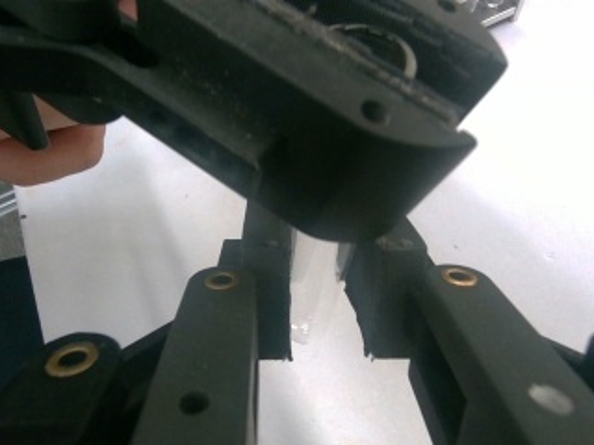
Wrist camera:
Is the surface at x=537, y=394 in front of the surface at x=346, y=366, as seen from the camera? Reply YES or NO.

YES.

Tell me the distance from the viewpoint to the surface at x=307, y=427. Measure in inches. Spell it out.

Seven inches.

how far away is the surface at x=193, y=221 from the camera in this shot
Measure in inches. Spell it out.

Ten inches.

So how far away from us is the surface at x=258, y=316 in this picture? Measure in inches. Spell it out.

Four inches.

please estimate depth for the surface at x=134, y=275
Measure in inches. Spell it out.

Nine inches.

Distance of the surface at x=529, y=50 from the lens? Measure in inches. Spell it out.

Twelve inches.

